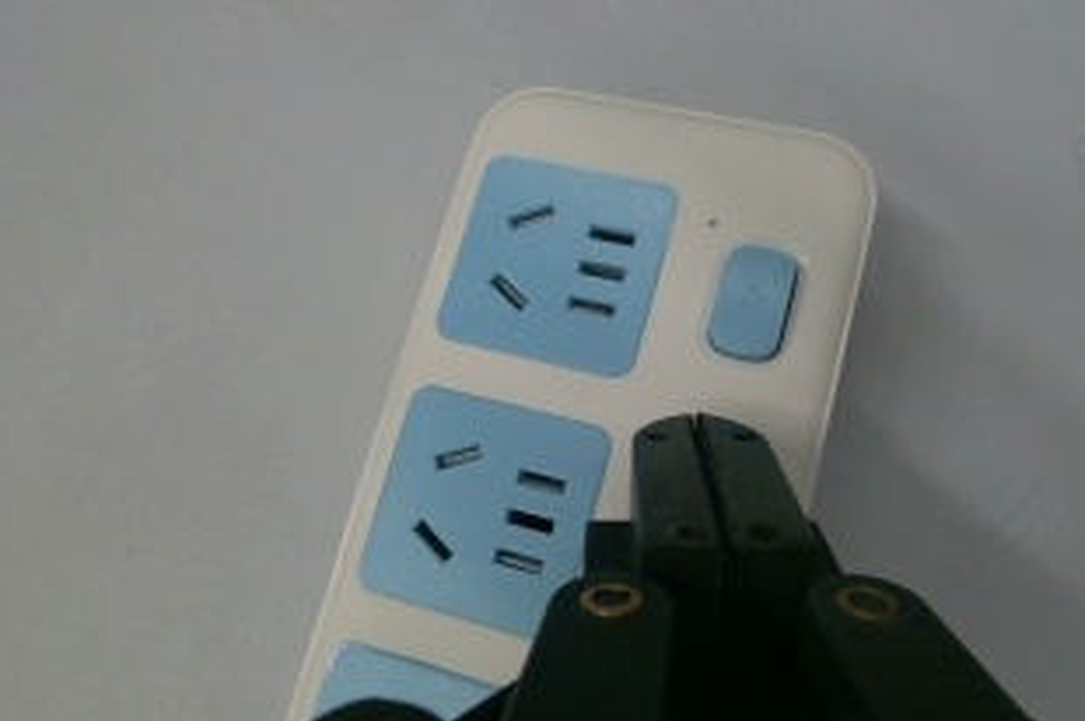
To grasp the blue switch, the gripper must open about 1.2 cm.
The range from the camera to the blue switch is 11.8 cm.
Measured along its longest side, the blue switch is about 1.8 cm.
